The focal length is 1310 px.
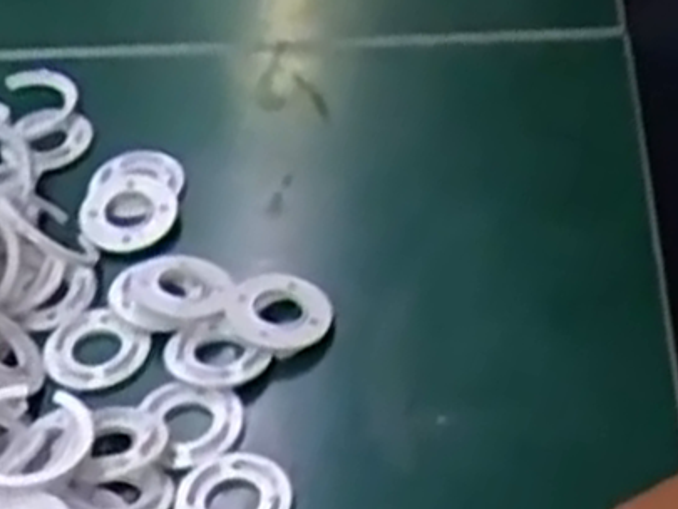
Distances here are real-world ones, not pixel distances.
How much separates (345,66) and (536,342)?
8.69 inches

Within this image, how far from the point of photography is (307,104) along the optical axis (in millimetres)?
669

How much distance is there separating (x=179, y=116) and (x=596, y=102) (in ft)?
0.678

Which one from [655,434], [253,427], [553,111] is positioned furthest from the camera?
[553,111]

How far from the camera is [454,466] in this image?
19.60 inches

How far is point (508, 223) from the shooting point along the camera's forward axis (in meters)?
0.594

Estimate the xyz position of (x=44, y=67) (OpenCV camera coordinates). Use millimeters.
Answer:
(-150, -95, 686)

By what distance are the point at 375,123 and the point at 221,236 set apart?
101mm

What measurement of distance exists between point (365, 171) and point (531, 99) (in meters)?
0.094

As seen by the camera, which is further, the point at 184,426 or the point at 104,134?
the point at 104,134

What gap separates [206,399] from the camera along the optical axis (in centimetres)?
53.7

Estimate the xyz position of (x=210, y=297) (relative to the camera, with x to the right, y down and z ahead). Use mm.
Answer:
(-55, 18, 565)

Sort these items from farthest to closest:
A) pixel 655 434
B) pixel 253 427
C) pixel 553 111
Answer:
pixel 553 111, pixel 253 427, pixel 655 434

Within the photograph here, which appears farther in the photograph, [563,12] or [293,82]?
[563,12]

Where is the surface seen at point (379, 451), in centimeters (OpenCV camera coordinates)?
(1.6, 7.7, 50.7)

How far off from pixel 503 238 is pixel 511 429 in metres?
0.114

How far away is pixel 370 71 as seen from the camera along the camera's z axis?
68.8 cm

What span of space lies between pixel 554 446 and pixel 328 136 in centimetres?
22.3

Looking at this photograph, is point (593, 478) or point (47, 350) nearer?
point (593, 478)

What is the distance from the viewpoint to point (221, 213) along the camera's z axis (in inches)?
24.54

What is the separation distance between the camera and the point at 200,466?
1.678ft

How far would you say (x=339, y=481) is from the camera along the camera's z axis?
19.74 inches

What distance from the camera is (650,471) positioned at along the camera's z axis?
46.4 cm
